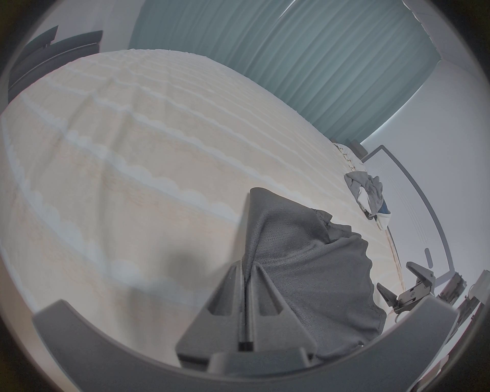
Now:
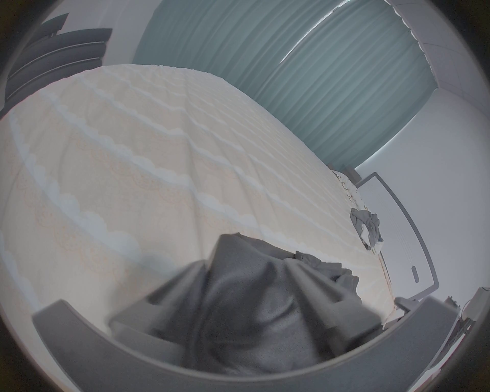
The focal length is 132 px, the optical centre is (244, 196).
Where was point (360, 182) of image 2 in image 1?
[366, 157]
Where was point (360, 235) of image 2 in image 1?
[358, 199]
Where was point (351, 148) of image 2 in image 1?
[355, 120]
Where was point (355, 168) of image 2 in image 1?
[361, 143]
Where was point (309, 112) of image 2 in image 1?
[304, 82]
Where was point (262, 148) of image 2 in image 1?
[203, 85]
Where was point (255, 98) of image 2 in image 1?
[245, 73]
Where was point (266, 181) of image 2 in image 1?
[179, 96]
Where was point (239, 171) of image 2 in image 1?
[148, 88]
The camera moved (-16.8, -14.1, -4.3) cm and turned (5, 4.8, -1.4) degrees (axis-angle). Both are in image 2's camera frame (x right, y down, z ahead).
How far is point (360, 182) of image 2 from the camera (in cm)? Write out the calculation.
In image 1: (366, 157)
Lens distortion: too large to triangulate
Estimated depth ≈ 138.3 cm
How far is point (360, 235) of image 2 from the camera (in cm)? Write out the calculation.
In image 1: (358, 199)
Lens distortion: too large to triangulate
Estimated depth ≈ 53.9 cm
